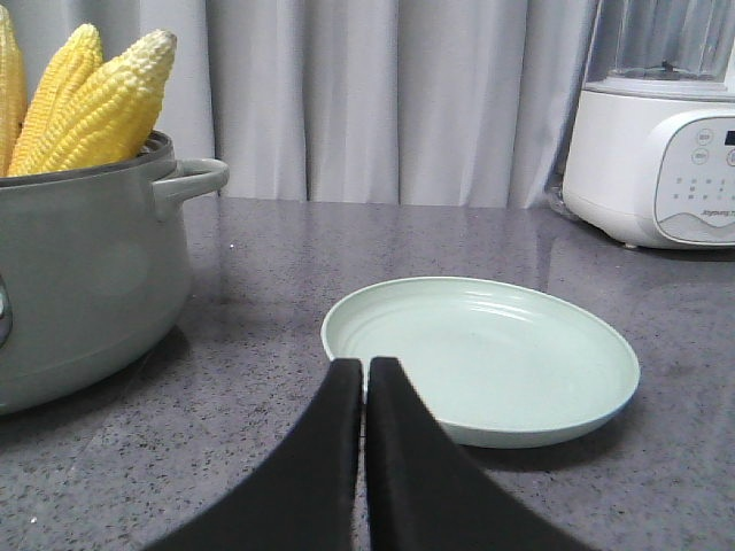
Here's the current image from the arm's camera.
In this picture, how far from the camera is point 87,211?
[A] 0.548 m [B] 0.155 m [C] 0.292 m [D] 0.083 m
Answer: C
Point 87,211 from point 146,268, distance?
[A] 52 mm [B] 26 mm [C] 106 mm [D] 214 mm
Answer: A
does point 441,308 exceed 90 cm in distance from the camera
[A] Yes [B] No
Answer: B
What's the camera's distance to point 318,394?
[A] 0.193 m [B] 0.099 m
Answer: B
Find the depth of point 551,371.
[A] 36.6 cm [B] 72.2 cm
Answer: A
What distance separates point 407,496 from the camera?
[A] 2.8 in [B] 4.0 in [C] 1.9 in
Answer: A
